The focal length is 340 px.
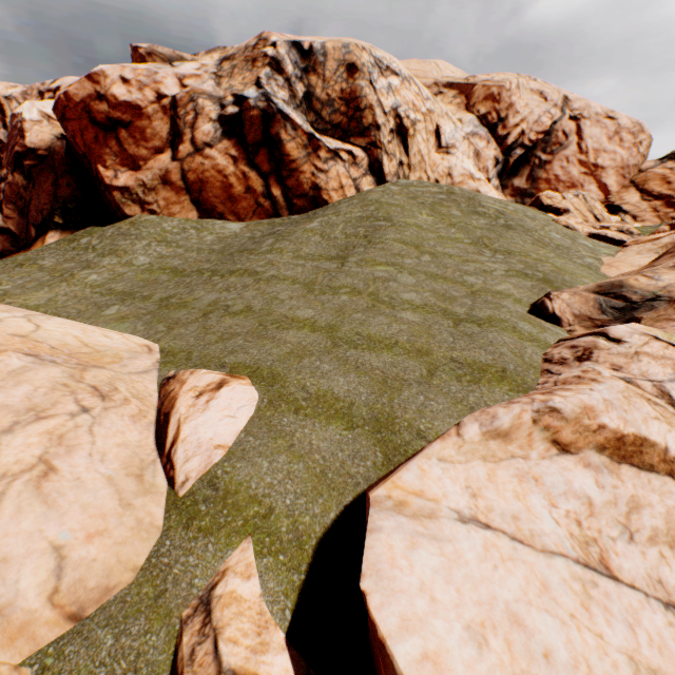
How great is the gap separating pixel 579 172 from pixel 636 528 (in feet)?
179

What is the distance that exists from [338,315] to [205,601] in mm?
8923

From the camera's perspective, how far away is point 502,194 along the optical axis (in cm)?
4328

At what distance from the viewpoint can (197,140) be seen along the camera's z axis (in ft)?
84.2

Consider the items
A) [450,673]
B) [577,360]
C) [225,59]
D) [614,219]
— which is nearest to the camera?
[450,673]

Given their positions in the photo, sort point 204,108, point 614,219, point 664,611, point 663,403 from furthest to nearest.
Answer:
point 614,219, point 204,108, point 663,403, point 664,611

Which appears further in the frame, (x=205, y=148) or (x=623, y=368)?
(x=205, y=148)

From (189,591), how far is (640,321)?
46.1ft

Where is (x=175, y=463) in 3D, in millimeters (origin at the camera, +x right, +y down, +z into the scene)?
(-3210, 2499, 6691)

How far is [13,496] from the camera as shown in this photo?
5352mm

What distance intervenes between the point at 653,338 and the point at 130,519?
40.5 ft

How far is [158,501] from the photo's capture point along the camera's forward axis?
6.05m

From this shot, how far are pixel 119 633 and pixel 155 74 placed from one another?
113 ft

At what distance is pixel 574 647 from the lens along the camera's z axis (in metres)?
3.80

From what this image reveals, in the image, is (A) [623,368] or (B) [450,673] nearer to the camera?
(B) [450,673]

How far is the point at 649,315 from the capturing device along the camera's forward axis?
35.9 ft

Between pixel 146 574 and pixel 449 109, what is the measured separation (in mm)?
51219

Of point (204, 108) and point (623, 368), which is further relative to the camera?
point (204, 108)

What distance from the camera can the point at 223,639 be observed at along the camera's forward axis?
4016 mm

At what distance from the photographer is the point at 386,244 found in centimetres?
1817

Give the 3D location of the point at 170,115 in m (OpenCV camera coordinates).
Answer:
(-12.92, -17.16, 26.09)

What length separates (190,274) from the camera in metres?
18.3

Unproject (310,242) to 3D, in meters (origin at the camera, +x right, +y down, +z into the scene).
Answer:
(-1.59, -5.64, 19.95)
